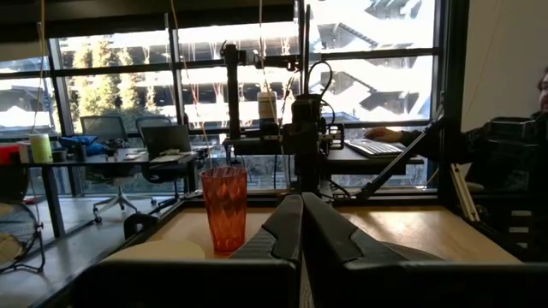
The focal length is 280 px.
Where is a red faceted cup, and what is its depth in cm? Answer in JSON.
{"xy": [223, 180], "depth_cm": 50.1}
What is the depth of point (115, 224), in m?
2.76
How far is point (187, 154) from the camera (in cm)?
219.9
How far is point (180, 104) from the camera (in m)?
3.31
